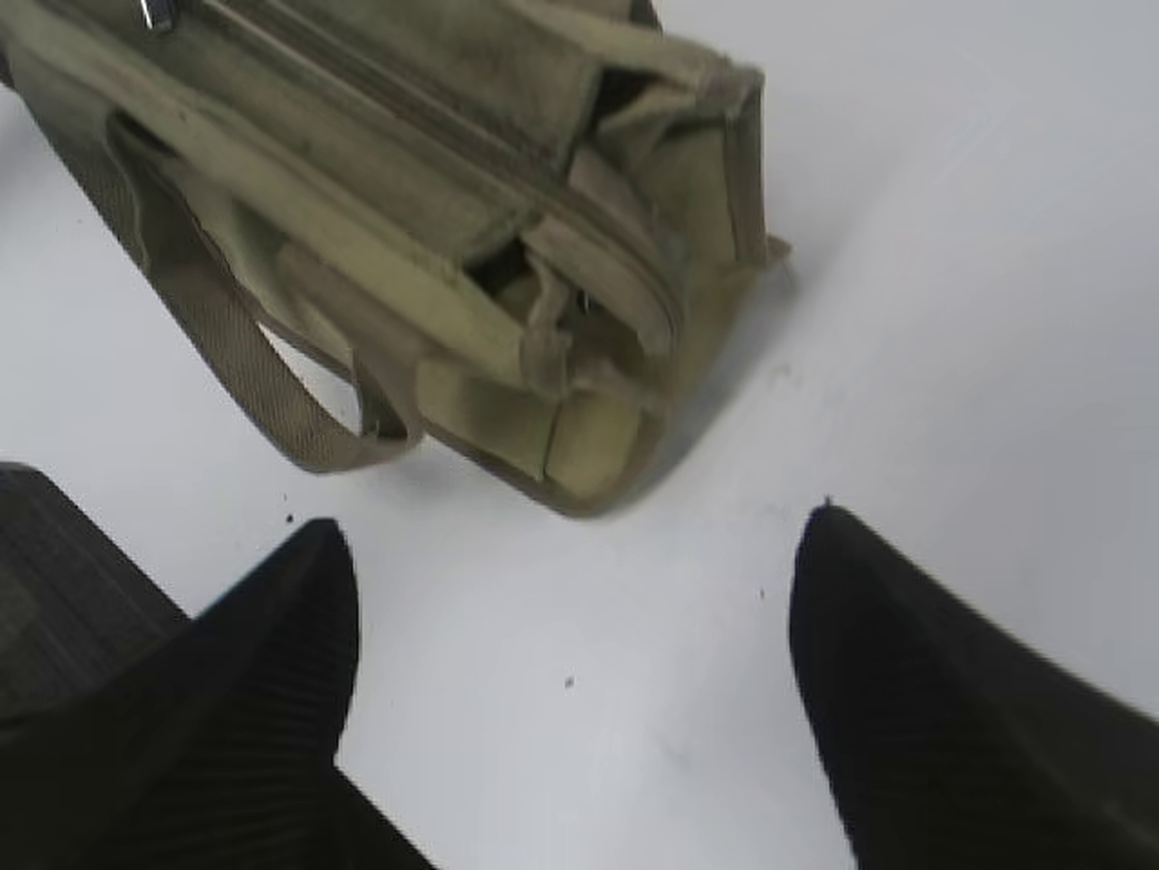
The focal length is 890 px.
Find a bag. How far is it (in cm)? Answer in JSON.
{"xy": [455, 182], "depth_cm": 26.2}
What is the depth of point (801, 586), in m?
0.115
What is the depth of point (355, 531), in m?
0.419
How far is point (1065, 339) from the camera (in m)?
0.391
